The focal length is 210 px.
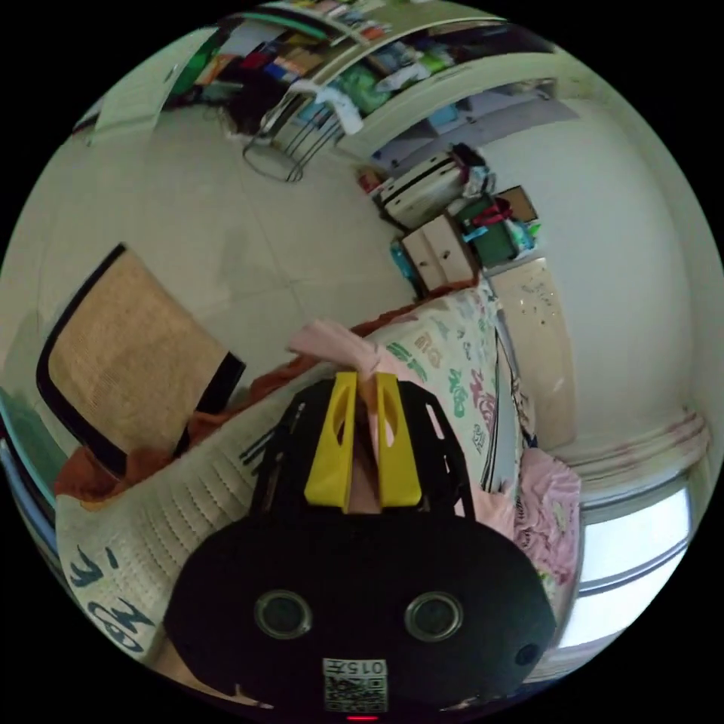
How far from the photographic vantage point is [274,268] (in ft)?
3.354

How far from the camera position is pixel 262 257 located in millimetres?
975

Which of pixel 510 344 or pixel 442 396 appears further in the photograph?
pixel 510 344

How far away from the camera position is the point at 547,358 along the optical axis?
6.895 feet

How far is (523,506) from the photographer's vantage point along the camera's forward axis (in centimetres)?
114.9

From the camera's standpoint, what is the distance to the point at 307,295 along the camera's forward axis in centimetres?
115.2

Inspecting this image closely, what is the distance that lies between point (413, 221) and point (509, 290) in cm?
140.5

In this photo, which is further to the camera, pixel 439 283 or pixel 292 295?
pixel 439 283

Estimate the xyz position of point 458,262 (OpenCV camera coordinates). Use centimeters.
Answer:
(86.3, -98.8, 168.6)

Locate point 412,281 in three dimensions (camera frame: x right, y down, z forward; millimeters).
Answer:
(512, -939, 2111)

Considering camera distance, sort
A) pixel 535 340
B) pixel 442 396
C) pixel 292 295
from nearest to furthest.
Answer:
pixel 442 396 → pixel 292 295 → pixel 535 340

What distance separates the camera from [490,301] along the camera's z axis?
6.139 ft

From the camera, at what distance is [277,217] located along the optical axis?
43.18 inches

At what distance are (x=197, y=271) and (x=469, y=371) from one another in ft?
4.086

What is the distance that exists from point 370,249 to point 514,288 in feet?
5.770

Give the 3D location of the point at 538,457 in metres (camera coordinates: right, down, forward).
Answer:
(1.692, 0.846, 1.527)

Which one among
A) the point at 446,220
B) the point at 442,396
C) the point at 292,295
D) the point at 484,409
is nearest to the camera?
the point at 442,396

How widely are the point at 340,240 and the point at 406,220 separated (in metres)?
1.166

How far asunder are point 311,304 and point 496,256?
76.26 inches

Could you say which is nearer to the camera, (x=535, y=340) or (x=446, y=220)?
(x=446, y=220)

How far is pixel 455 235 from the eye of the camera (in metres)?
1.603

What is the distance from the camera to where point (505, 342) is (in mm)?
2128

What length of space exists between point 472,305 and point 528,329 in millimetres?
1638
